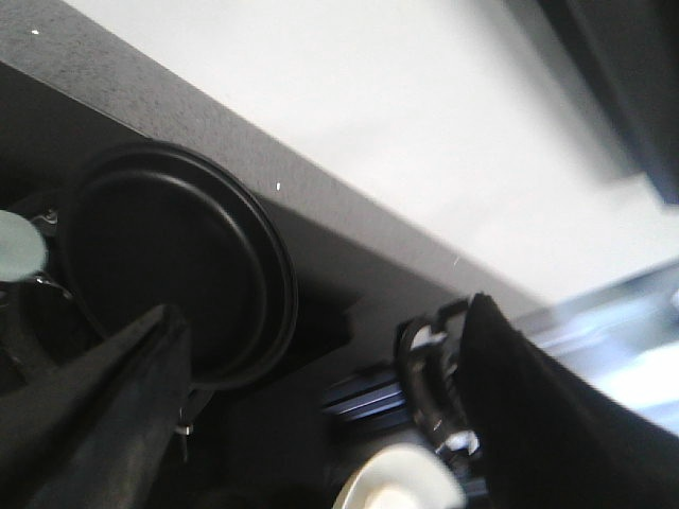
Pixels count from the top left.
> How much distance lies between the spot at (407, 94) and the spot at (259, 33), point to point? (Unit: inches) A rough figure will do.
7
> Let me know how far beyond the spot at (163, 429) the spot at (505, 227) sits along the viewing direction. (Unit: inches) A rough figure will do.
30
> How far does the camera sit from the spot at (48, 160)? (Unit: inches) A rough figure will do.
15
> Need the closer of the spot at (560, 454) and the spot at (129, 132) to the camera.
spot at (560, 454)
